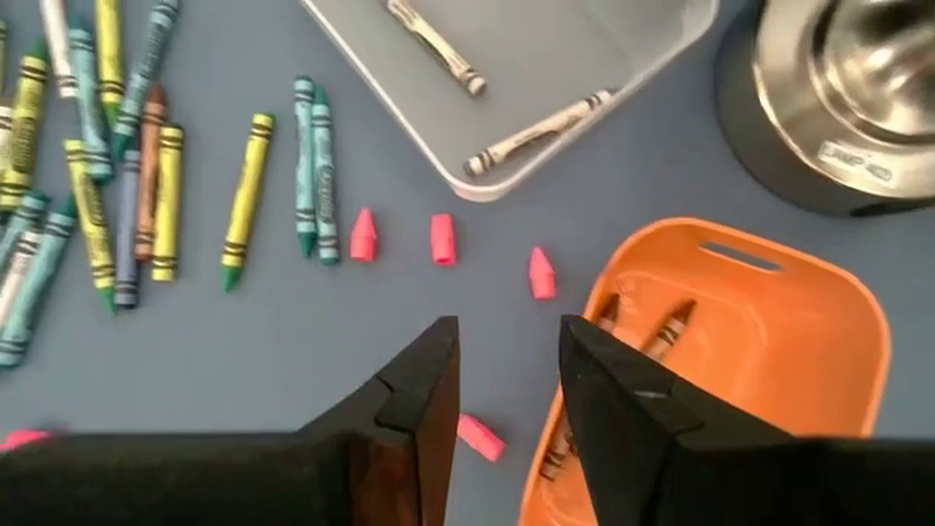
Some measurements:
The orange tray at pixel (760, 329): still ahead of the fingertips after they advance 200 mm in the direction they face?
A: No B: Yes
A
Horizontally speaking, is the orange tray at pixel (760, 329) right of the tool tip?
A: Yes B: No
A
